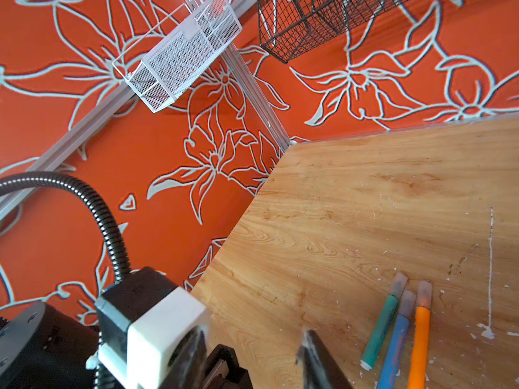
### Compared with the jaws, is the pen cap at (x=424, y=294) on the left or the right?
Right

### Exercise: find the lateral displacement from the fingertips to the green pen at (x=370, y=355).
15.4 cm right

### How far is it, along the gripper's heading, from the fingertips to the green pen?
13.4 cm

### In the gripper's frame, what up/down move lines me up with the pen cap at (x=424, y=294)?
15.4 cm down

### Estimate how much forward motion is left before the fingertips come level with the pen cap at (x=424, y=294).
17.2 cm

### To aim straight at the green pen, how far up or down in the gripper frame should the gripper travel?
21.5 cm down

